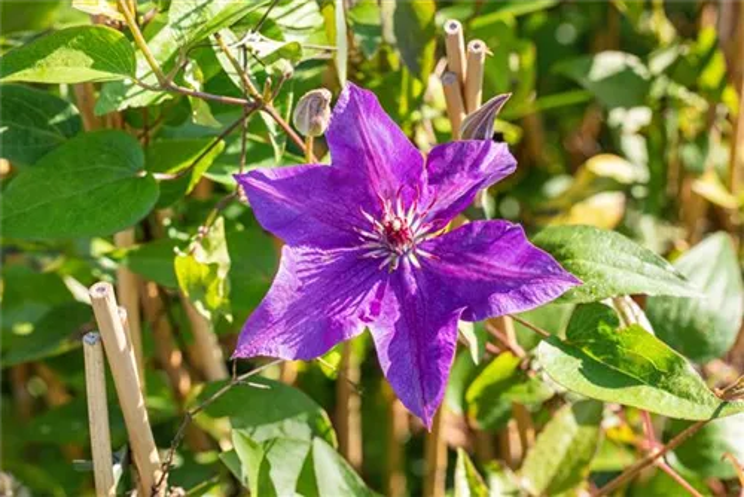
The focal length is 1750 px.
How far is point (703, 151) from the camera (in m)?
1.018
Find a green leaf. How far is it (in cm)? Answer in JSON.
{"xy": [609, 265], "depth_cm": 70.9}
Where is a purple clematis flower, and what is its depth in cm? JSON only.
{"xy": [390, 252], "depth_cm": 70.8}
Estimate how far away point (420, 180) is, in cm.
69.3
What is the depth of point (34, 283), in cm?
92.9
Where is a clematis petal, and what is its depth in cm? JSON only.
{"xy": [415, 340], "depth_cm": 66.9}
